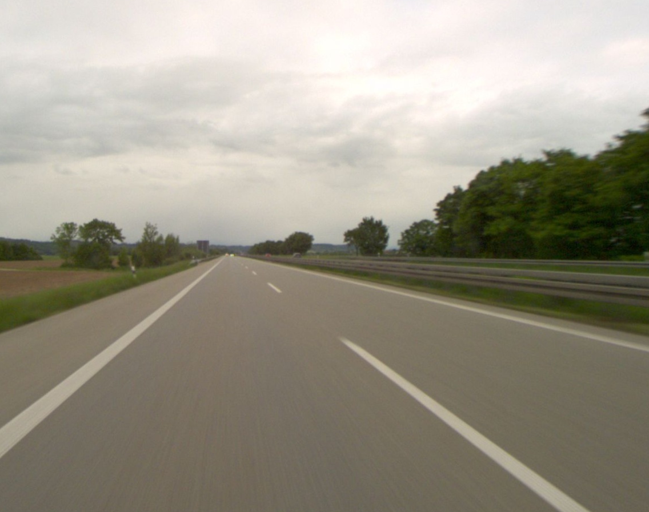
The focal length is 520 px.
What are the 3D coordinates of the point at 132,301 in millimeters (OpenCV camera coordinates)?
(-7114, 1680, 17951)

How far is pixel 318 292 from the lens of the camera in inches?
801

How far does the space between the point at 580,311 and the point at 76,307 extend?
1384 cm

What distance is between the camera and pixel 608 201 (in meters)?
40.6

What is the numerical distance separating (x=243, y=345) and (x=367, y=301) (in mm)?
7739

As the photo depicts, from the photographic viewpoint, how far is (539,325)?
37.4 feet

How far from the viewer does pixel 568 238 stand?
53.6m

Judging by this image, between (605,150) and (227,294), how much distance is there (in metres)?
37.5

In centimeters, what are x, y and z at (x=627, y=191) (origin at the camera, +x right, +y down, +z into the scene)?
(1915, -421, 3857)

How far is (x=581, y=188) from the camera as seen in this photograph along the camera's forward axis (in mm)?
44923

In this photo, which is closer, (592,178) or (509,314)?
(509,314)

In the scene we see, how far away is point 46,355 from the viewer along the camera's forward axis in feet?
27.3

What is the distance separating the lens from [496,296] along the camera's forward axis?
1675cm

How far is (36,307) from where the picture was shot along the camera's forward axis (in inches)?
512

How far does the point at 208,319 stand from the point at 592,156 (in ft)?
145

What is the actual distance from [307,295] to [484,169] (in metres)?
42.2

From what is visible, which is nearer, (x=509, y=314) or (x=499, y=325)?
(x=499, y=325)

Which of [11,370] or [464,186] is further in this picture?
[464,186]

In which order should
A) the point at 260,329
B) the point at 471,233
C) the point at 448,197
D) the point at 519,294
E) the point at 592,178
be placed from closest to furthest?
the point at 260,329 < the point at 519,294 < the point at 592,178 < the point at 471,233 < the point at 448,197

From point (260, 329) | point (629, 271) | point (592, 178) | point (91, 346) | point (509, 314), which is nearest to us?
point (91, 346)

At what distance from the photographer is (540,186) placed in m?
53.7

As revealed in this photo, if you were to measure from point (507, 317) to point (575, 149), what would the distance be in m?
46.4

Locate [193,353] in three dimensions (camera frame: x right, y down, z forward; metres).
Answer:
(-2.27, 1.64, 8.53)
